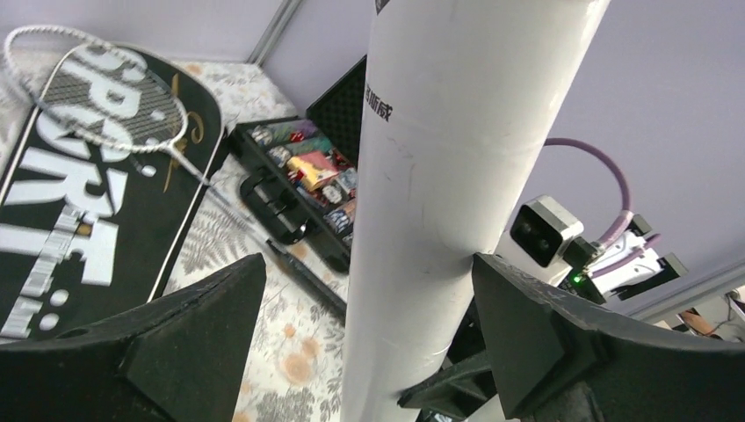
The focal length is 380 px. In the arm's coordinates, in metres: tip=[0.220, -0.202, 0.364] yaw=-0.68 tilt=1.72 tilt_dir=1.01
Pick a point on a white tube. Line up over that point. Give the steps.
White tube: pixel (474, 61)
Where the gripper would land: (368, 262)
Error right in the image ≈ -0.025 m (as if seen from straight overhead; perspective puts the point's pixel right of the landing spot)
Error up in the image ≈ -0.001 m
Image right, in the arm's axes = (cos(yaw), sin(yaw)) = (cos(-0.68), sin(-0.68)) = (0.778, -0.629)
Image up, in the arm's axes = (-sin(yaw), cos(yaw)) = (0.629, 0.778)
Move = error right × image right + error up × image up = -0.025 × (0.778, -0.629) + (-0.001) × (0.629, 0.778) = (-0.020, 0.015) m
Target = tip + move = (0.220, -0.202) + (-0.020, 0.015) = (0.200, -0.187) m
Length of the move = √((-0.020)² + 0.015²) = 0.025 m
Lined up already (within 0.02 m)? 0.025 ≥ 0.02, so no
